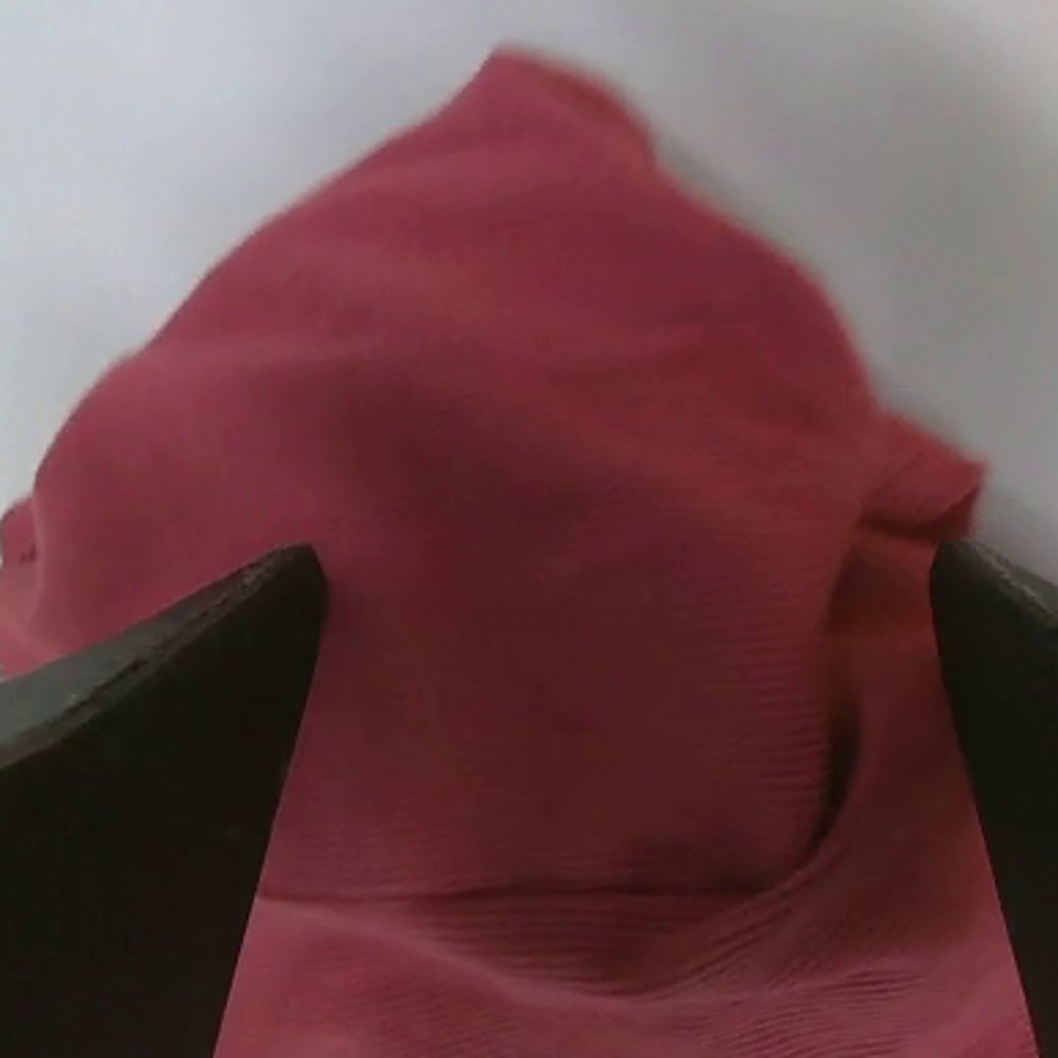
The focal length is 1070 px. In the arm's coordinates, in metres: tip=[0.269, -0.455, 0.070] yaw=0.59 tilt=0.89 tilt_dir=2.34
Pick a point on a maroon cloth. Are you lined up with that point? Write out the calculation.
Maroon cloth: pixel (630, 821)
Where the gripper would land if lowered straight down: (622, 567)
Offset right in the picture ≈ 0.003 m
Offset up in the picture ≈ -0.031 m
Picture right, in the arm's axes = (cos(yaw), sin(yaw)) = (cos(0.59), sin(0.59)) = (0.831, 0.556)
Picture up, in the arm's axes = (-sin(yaw), cos(yaw)) = (-0.556, 0.831)
Move = offset right × picture right + offset up × picture up = 0.003 × (0.831, 0.556) + (-0.031) × (-0.556, 0.831) = (0.020, -0.024) m
New position = tip + move = (0.269, -0.455) + (0.020, -0.024) = (0.289, -0.479) m
Length of the move = √(0.020² + (-0.024)²) = 0.031 m
Lined up (within 0.02 m)? 0.031 ≥ 0.02, so no
